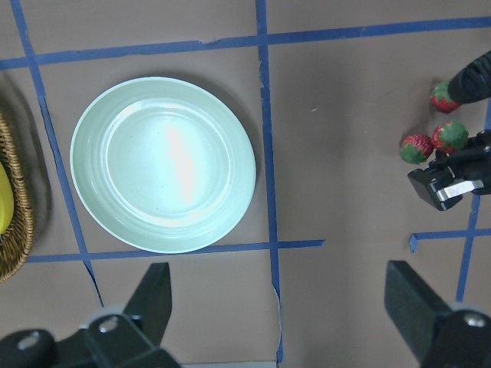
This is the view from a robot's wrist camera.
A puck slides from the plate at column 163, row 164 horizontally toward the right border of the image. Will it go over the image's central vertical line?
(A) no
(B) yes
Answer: (B)
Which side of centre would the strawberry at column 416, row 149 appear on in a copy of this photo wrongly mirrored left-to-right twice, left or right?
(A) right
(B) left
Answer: (A)
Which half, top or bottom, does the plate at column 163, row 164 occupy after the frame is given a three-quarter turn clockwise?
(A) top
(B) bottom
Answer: (B)
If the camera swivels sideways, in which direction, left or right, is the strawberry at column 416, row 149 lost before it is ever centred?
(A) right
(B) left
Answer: (B)
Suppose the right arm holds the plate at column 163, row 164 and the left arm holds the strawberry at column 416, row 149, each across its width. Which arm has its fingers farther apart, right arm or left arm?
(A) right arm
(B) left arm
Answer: (A)
